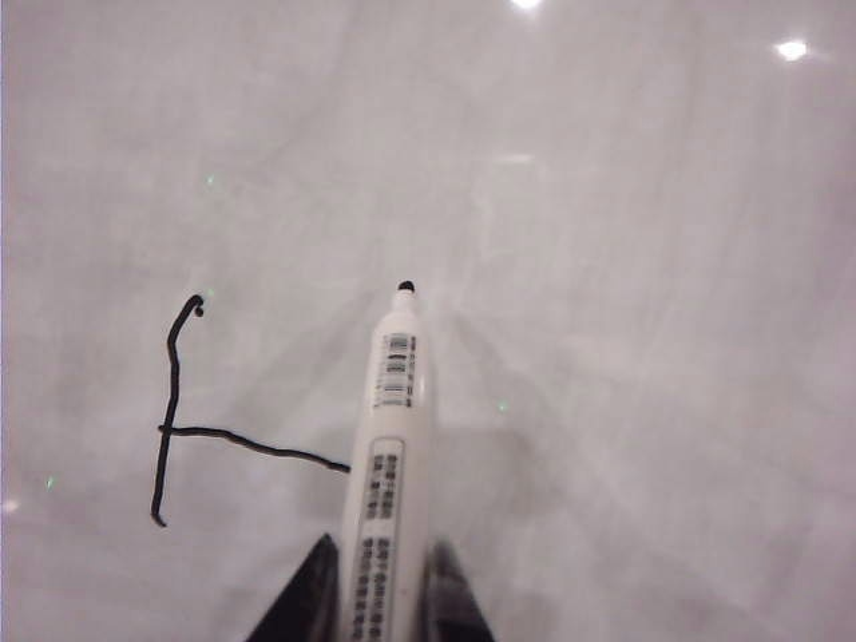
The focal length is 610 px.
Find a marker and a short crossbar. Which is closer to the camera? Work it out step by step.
Marker: at (389, 468), depth: about 10.5 cm
Short crossbar: at (256, 446), depth: about 20.3 cm
Comparison: 10.5 < 20.3
Closer to the camera: marker
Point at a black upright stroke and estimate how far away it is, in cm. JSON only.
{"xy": [167, 416], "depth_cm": 20.3}
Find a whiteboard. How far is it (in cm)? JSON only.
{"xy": [642, 268], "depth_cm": 17.8}
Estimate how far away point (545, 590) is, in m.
0.203
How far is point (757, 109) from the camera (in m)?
0.166
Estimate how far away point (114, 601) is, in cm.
22.2
